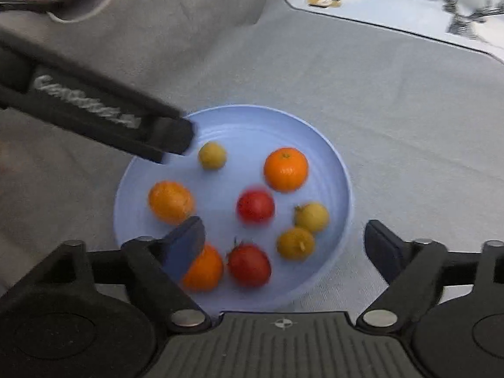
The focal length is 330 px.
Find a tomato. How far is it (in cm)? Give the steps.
Position in the image: (247, 262)
Edges: (232, 249), (266, 282)
Apparent size = sqrt((266 - 232)**2 + (282 - 249)**2) = 47 px
Real size ~ 3.4 cm
Depth = focal length * real size / apparent size = 330 * 3.4 / 47 = 23.9 cm
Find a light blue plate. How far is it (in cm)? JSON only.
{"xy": [250, 132], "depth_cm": 31.5}
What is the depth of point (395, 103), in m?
0.355
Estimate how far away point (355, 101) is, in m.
0.359
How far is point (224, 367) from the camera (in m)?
0.044
